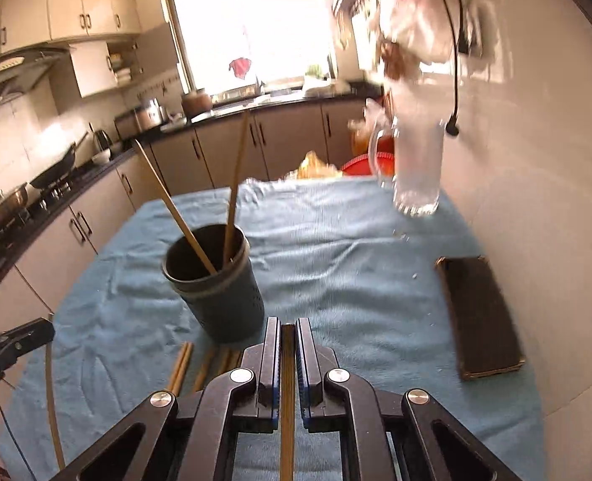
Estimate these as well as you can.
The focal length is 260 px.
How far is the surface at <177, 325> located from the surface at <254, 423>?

26.2 cm

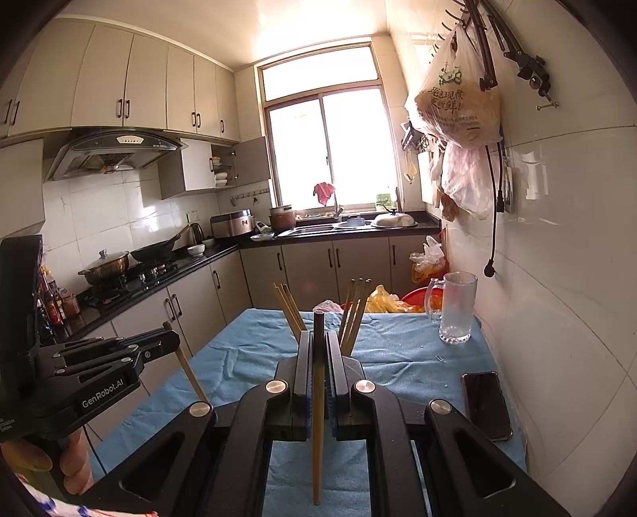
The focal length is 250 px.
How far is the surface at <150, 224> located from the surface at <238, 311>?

99.5 cm

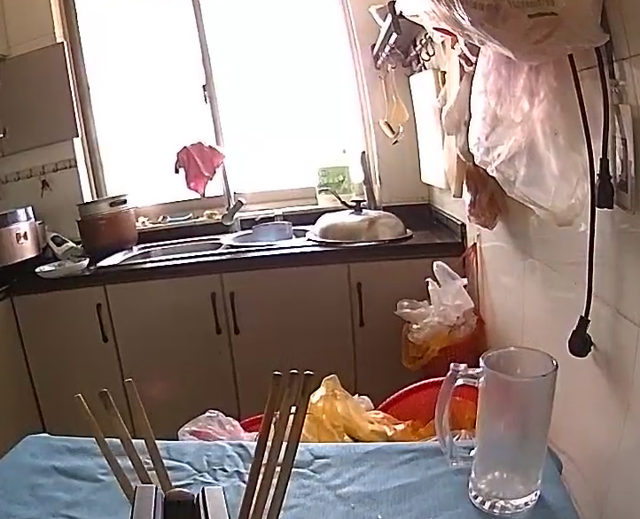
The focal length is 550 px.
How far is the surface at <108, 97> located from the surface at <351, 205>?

110.7 cm

